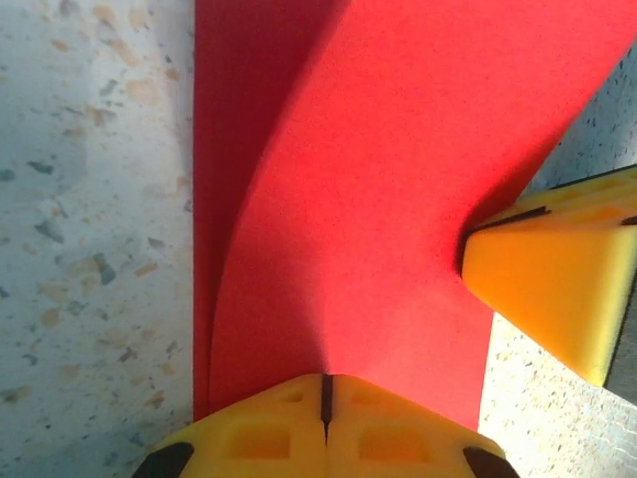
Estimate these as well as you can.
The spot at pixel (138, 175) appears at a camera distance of 0.062 metres.
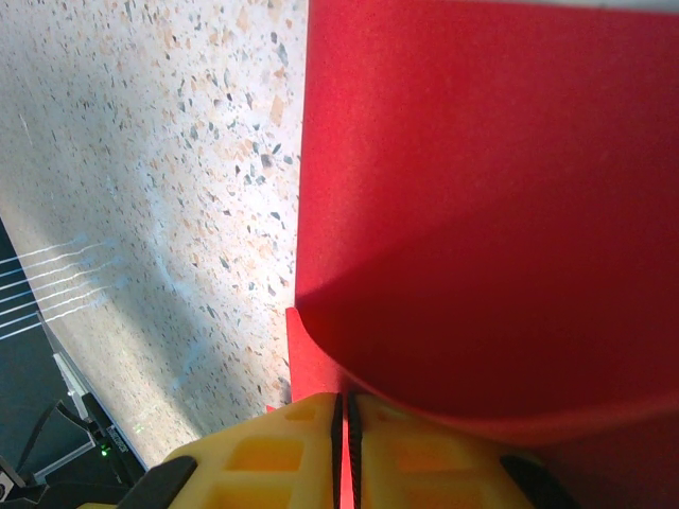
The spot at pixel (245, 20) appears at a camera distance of 0.075 metres.
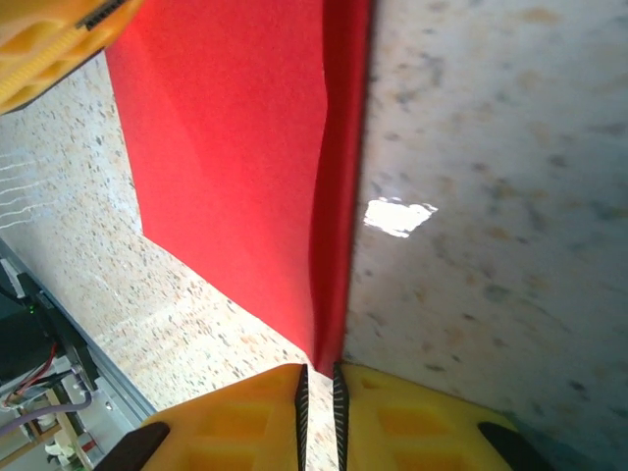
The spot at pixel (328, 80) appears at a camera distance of 0.063 metres.
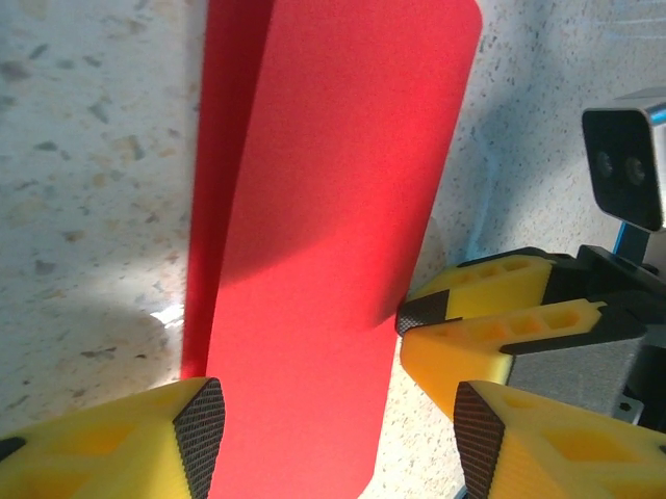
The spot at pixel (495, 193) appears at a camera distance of 0.199 metres.
